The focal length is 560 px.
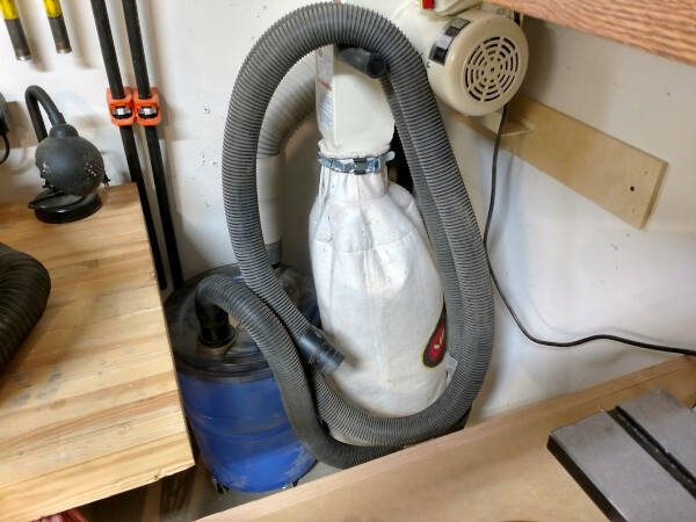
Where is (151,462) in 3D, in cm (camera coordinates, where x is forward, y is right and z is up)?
(64, -22, -23)

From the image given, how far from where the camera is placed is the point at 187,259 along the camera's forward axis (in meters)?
1.38

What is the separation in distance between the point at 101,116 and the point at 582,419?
1.01 m

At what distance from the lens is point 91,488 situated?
616 mm

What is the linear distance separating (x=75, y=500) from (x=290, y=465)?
78 centimetres

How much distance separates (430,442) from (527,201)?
535 mm

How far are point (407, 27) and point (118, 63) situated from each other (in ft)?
1.82

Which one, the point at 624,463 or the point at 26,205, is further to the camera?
the point at 26,205

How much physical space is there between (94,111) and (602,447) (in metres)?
1.05

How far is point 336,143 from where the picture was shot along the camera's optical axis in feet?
3.15

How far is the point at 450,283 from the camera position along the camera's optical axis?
1083mm

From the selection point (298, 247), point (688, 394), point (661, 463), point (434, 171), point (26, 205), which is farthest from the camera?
point (298, 247)

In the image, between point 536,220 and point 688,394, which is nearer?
point 688,394

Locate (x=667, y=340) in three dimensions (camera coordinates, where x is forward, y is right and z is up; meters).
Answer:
(0.85, 0.48, -0.12)

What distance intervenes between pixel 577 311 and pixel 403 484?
0.53 m

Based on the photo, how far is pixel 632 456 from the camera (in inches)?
24.0

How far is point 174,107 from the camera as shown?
45.7 inches

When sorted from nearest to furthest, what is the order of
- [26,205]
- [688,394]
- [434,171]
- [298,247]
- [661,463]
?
1. [661,463]
2. [688,394]
3. [434,171]
4. [26,205]
5. [298,247]

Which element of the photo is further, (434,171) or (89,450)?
(434,171)

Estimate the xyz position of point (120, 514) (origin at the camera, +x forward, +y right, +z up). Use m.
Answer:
(1.33, -0.54, -0.60)

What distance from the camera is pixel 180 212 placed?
130cm

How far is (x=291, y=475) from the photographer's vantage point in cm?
137

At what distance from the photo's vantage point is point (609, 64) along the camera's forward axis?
79cm
